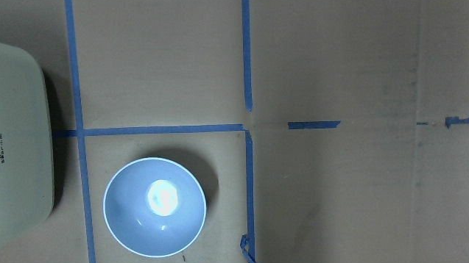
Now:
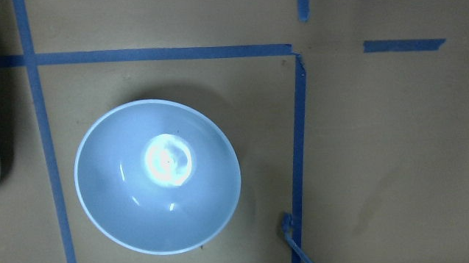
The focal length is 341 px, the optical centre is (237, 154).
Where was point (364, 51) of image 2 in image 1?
[289, 128]
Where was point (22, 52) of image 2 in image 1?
[75, 128]
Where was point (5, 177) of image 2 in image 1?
[55, 207]
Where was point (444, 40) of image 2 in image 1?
[339, 121]
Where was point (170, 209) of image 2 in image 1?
[162, 228]
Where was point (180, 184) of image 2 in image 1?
[170, 213]
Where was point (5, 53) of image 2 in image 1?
[64, 129]
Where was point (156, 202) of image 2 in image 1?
[154, 225]
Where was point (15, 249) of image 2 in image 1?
[55, 259]
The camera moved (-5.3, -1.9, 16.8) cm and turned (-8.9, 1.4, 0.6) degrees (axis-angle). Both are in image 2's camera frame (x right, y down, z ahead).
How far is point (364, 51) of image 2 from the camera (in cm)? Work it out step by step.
In image 1: (289, 128)
Lens distortion: small
Corrected for the turn = (289, 128) rotated by (8.9, -1.4, -0.6) degrees = (281, 73)
Disparity in x = 281 - 364 = -83 px
Pixels from centre = 281 - 237 = 44 px
Depth = (focal length * move right - pixels from centre * move ahead) / disparity = (341 * (-5.3) - 44 * 16.8) / (-83) = (-1807.3 - 739.2) / (-83) = -2546.5 / (-83) = 30.7 cm
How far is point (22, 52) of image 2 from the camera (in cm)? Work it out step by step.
In image 1: (75, 128)
Lens distortion: small
Corrected for the turn = (75, 128) rotated by (8.9, -1.4, -0.6) degrees = (60, 75)
Disparity in x = 60 - 22 = 38 px
Pixels from centre = 60 - 237 = -177 px
Depth = (focal length * move right - pixels from centre * move ahead) / disparity = (341 * (-5.3) - (-177) * 16.8) / 38 = (-1807.3 - (-2973.6)) / 38 = 1166.3 / 38 = 30.7 cm
